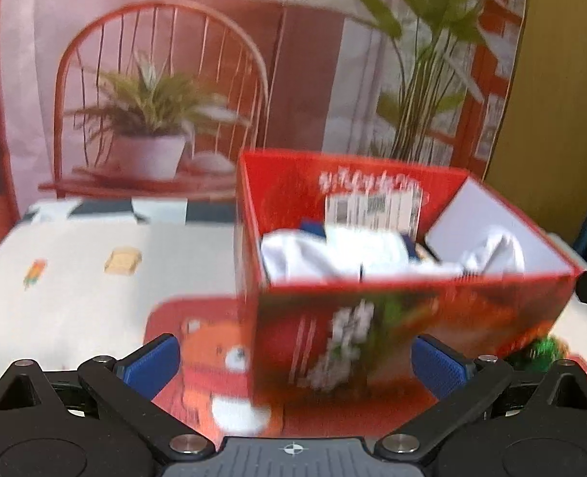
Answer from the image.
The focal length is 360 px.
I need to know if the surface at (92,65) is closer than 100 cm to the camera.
Yes.
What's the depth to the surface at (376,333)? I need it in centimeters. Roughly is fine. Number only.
23
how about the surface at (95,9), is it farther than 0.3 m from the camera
Yes.
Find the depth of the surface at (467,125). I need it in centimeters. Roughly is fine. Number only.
65
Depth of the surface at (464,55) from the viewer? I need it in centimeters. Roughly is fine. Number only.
57
